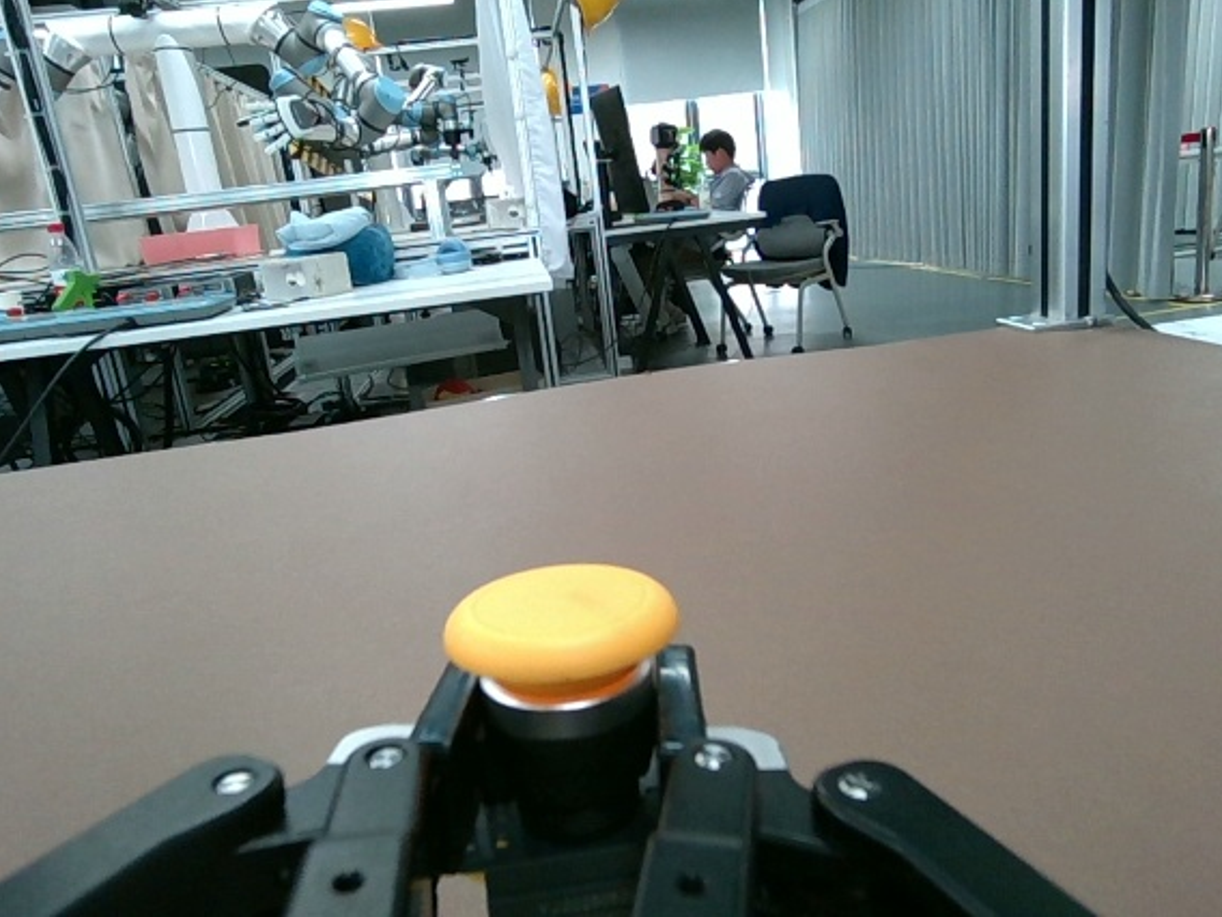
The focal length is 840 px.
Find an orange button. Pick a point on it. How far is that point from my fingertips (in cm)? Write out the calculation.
Where the fingertips would meet: pixel (571, 725), depth ≈ 16.4 cm
Orange button: pixel (558, 631), depth ≈ 11.8 cm
Ahead = object depth - fingertip depth = 11.8 - 16.4 = -4.6 cm
Right of the fingertips ≈ 0.1 cm
Down from the fingertips ≈ -3.1 cm
Total distance = √(ahead² + right² + down²) = √((-4.6)² + 0.1² + (-3.1)²) = 5.5 cm
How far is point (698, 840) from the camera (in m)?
0.09
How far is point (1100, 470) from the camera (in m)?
0.37
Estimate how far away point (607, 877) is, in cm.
11.7
